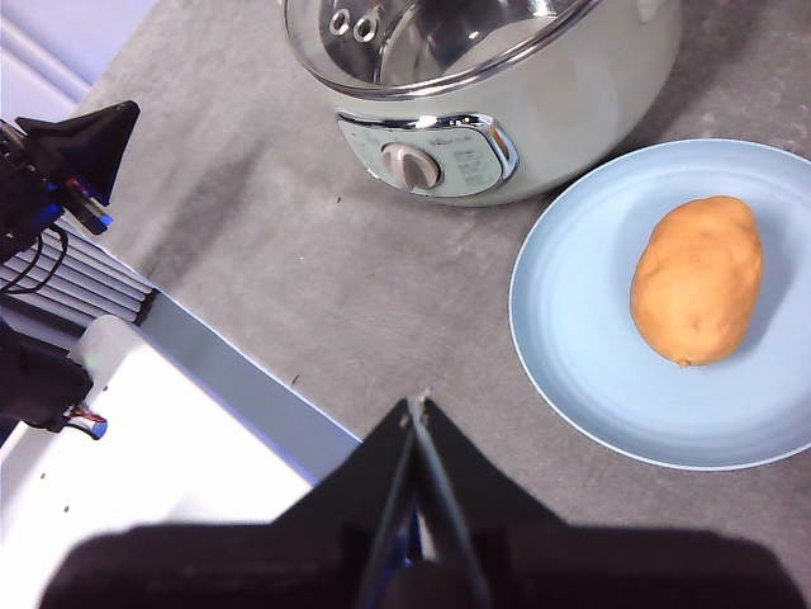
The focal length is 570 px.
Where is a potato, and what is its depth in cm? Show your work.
Pixel: (698, 279)
Edge pixels: (667, 358), (732, 197)
Apparent size = sqrt((732 - 667)^2 + (358 - 197)^2) = 174 px
Real size: about 9.2 cm
Distance from the camera = focal length * real size / apparent size = 570 * 9.2 / 174 = 30.1 cm
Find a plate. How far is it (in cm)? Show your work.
Pixel: (572, 355)
Edge pixels: (659, 144), (659, 464)
Apparent size = 464 - 144 = 320 px
Real size: about 19.7 cm
Distance from the camera = focal length * real size / apparent size = 570 * 19.7 / 320 = 35.1 cm
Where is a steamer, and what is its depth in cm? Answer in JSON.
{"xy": [596, 102], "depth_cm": 33.4}
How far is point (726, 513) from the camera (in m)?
0.297
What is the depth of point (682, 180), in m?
0.365
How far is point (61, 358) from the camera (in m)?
0.526
